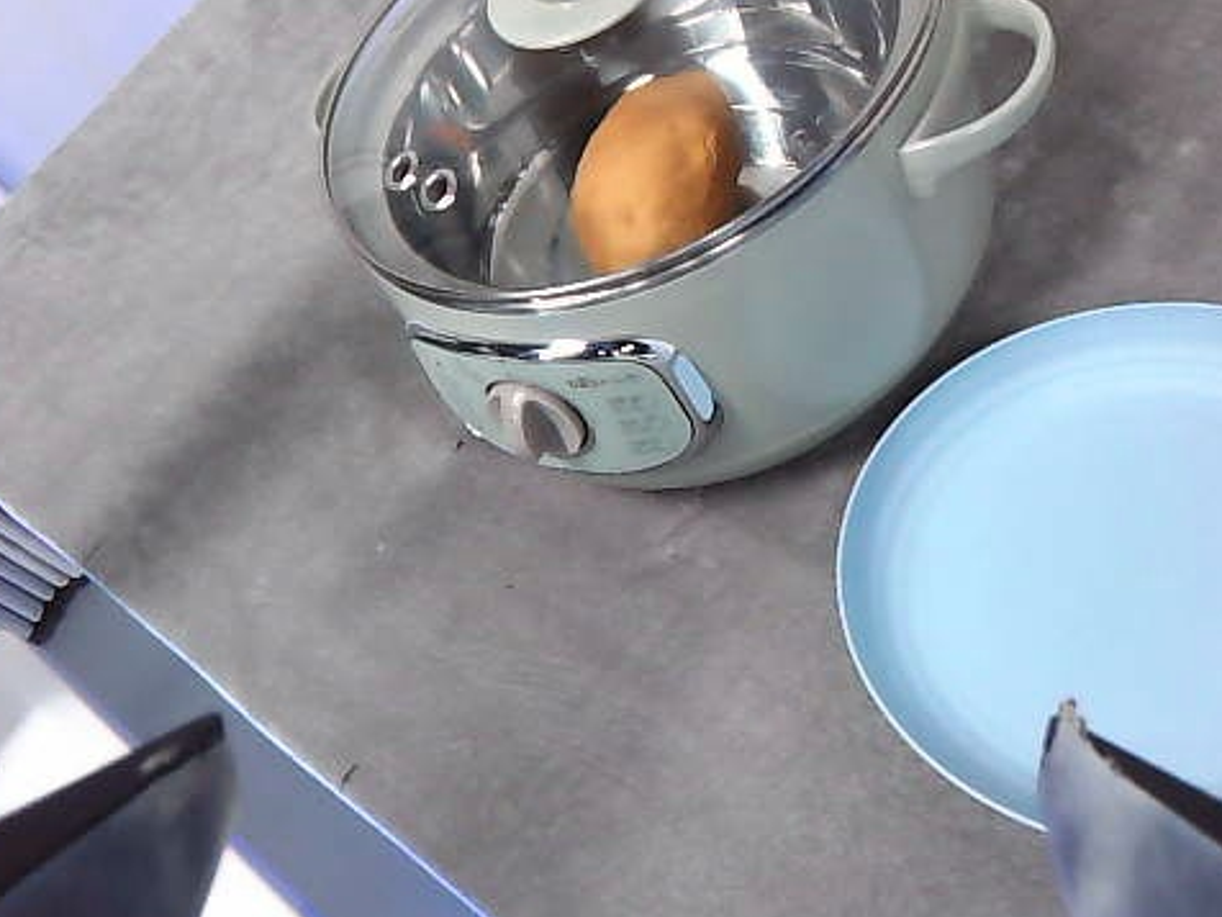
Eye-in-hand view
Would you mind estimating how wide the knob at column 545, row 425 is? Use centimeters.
About 3.2 cm, judging by the image.

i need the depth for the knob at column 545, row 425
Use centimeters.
41.4 cm.

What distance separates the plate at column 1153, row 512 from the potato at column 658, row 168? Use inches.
It's about 8.6 in.

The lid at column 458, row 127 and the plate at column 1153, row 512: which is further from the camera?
the lid

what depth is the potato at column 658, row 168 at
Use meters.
Roughly 0.439 m from the viewpoint.

